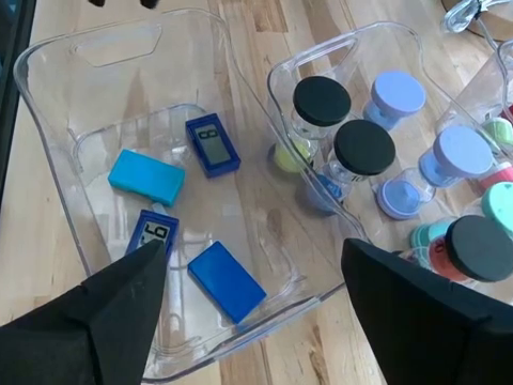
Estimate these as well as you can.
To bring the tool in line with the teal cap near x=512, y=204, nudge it right.
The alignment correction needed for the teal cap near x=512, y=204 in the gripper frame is 0.199 m to the right and 0.041 m down.
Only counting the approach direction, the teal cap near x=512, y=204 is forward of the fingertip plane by 0.138 m.
